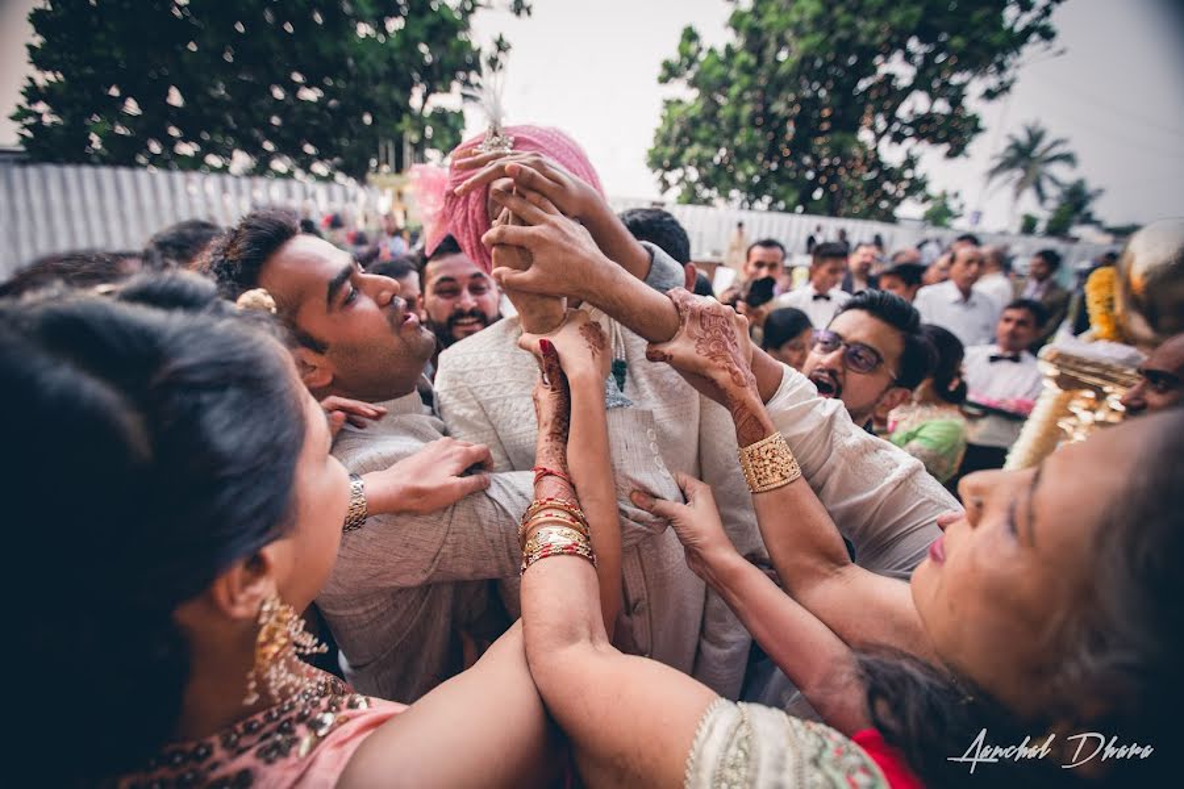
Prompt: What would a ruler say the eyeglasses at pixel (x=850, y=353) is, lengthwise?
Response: 15.5 centimeters

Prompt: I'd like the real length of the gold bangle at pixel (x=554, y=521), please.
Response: 6.4 centimeters

